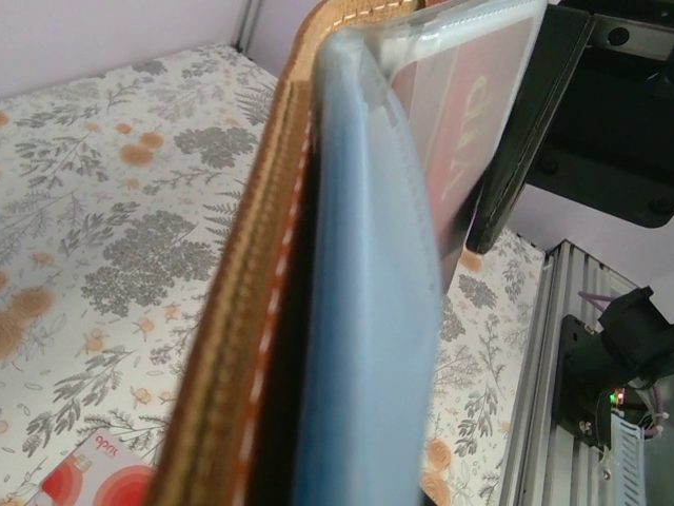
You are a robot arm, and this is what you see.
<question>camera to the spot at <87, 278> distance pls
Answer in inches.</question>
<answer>16.4 inches</answer>
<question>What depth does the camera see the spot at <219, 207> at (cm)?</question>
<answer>55.2 centimeters</answer>
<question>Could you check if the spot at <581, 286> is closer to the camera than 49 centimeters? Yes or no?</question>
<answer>no</answer>
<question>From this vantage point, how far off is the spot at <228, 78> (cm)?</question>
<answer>76.5 centimeters</answer>
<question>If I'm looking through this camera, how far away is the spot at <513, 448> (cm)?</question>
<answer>49.3 centimeters</answer>
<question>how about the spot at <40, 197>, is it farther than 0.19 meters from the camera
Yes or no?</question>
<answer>yes</answer>
